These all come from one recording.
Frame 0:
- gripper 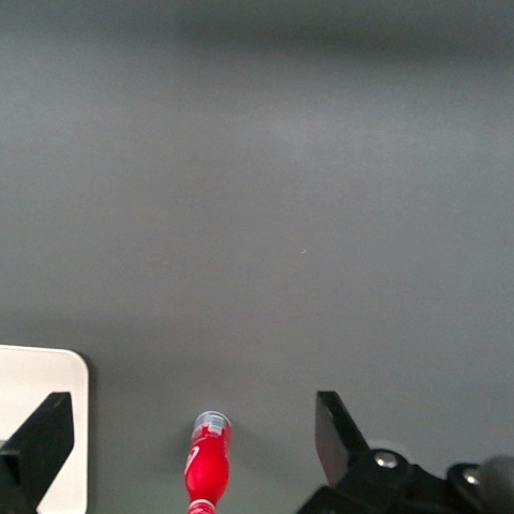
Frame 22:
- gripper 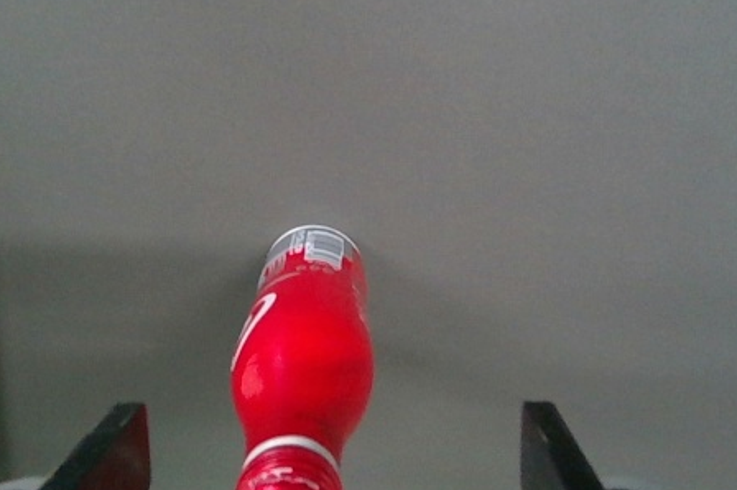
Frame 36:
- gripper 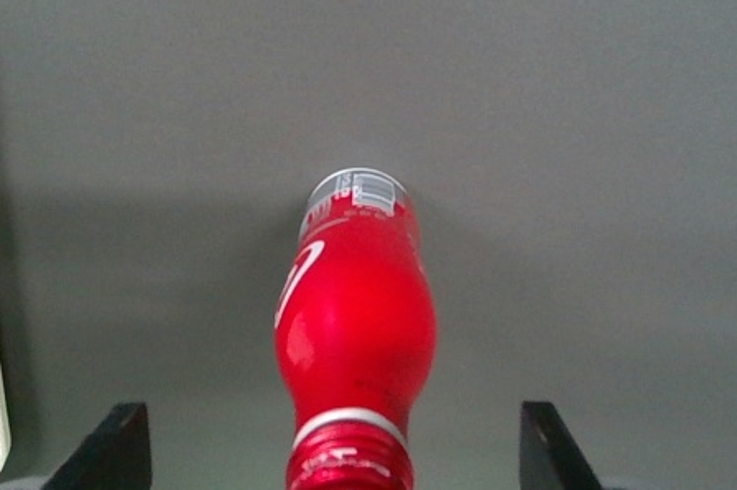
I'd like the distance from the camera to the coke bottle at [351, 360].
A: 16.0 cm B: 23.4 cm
A: 16.0 cm
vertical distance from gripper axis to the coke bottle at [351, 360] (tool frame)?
up by 1.1 cm
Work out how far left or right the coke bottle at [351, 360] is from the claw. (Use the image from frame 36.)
right by 0.6 cm
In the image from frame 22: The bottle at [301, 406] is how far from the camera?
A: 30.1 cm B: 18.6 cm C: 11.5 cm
B: 18.6 cm
